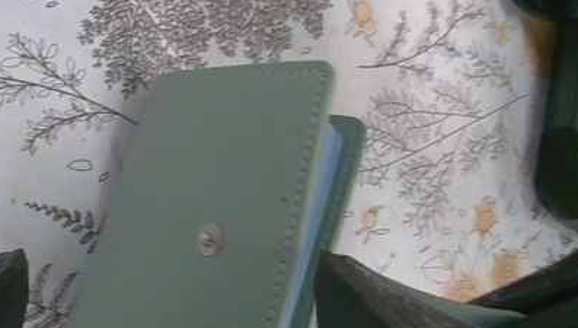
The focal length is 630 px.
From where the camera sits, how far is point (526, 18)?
0.386 metres

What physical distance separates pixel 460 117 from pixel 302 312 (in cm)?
20.3

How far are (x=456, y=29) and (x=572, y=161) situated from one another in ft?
0.322

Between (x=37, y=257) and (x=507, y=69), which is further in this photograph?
(x=507, y=69)

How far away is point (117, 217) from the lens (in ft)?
0.644

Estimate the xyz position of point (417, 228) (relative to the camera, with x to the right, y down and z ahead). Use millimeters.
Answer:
(60, 31, 317)

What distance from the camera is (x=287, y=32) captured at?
26.5cm

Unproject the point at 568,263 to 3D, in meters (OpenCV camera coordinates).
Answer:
(0.067, 0.025, 0.165)

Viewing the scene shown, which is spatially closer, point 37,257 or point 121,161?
point 37,257

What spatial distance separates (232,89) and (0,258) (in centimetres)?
9.0

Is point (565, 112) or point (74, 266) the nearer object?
point (74, 266)

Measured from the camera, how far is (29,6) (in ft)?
0.630

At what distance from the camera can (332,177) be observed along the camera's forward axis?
0.182 m

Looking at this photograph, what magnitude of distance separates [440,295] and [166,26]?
0.195 meters

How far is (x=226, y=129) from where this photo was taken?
18.7cm

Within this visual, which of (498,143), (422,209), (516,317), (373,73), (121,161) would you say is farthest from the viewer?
(498,143)

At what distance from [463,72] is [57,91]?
0.222 meters

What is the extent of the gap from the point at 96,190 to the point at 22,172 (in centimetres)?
2.6

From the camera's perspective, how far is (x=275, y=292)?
16.2 centimetres

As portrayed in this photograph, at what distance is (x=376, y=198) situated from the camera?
298 mm

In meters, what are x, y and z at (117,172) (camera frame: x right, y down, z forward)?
(-0.060, 0.003, 0.211)

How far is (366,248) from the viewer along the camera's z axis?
0.292 m

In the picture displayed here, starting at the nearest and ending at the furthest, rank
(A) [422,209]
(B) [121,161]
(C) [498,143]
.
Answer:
(B) [121,161], (A) [422,209], (C) [498,143]
